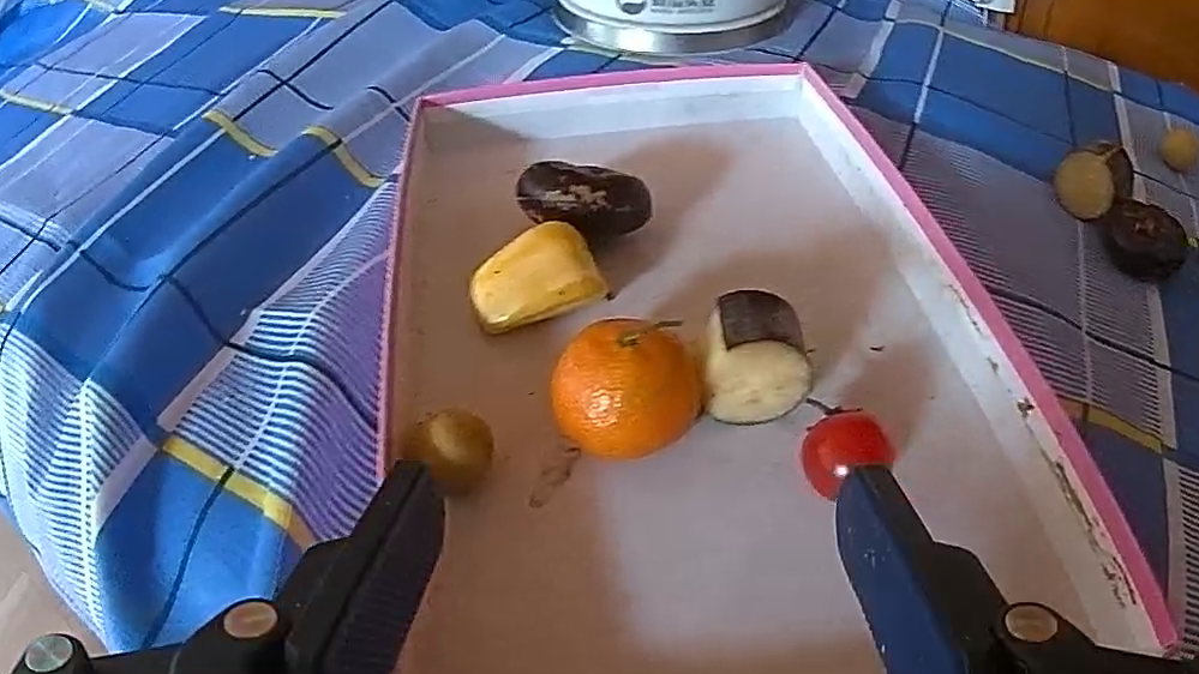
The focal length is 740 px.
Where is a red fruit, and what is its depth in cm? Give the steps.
Position in the image: (846, 439)
Opposite edges: (804, 472), (879, 427)
Size in pixels = sqrt((879 - 804)**2 + (472 - 427)**2) = 87 px
True size ~ 2.4 cm
Depth = focal length * true size / size in pixels = 740 * 2.4 / 87 = 20.4 cm
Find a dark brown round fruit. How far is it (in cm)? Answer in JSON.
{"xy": [1146, 239], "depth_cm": 27.6}
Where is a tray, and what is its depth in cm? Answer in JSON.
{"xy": [640, 667], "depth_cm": 16.7}
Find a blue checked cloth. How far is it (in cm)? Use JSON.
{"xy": [126, 206], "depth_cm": 29.5}
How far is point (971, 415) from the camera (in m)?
0.224
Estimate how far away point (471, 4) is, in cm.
46.3
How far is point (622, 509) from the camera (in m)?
0.201
